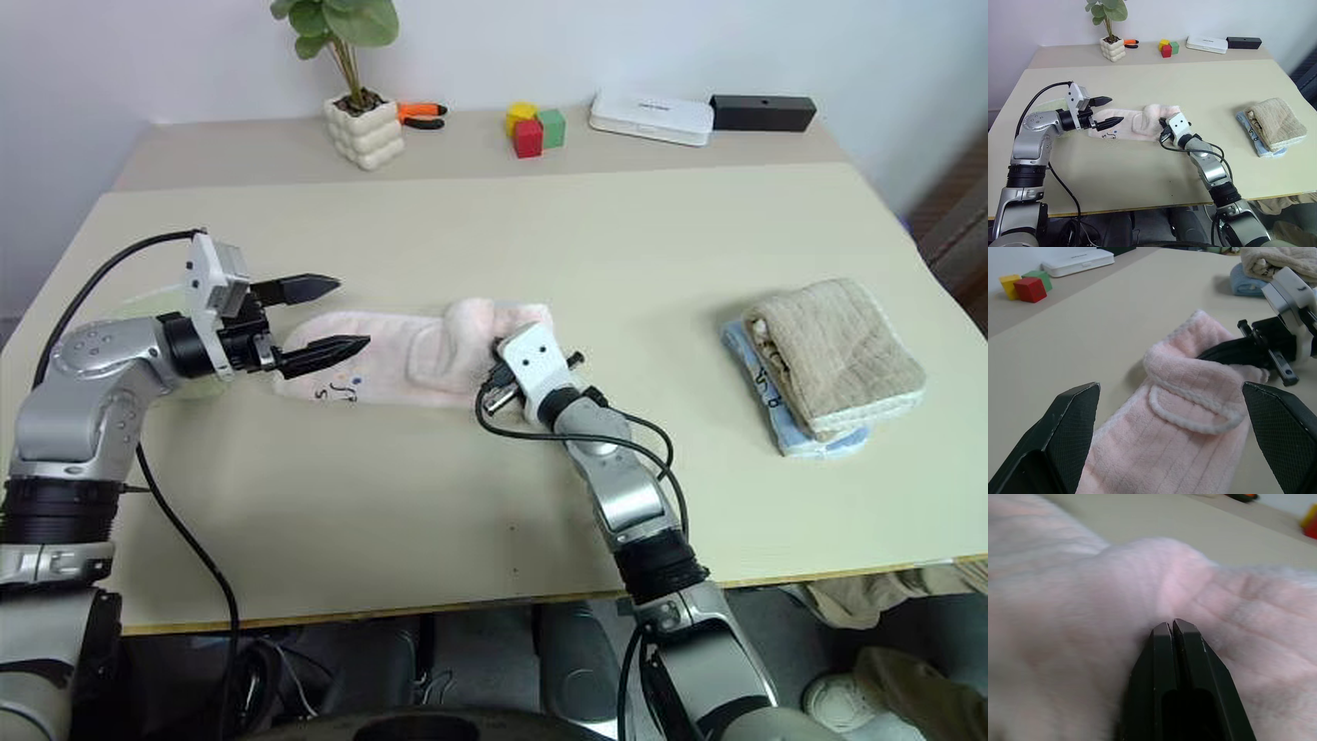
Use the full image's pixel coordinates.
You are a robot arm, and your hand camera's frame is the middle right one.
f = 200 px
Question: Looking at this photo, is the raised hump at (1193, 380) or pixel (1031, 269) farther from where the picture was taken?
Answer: Pixel (1031, 269).

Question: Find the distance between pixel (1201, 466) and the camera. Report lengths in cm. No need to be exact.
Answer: 16 cm.

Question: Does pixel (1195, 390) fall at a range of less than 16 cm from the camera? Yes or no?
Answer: No.

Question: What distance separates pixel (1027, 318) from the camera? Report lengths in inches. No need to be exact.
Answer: 15 in.

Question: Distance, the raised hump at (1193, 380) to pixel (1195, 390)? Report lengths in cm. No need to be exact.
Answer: 1 cm.

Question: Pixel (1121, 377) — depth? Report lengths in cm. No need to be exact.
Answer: 25 cm.

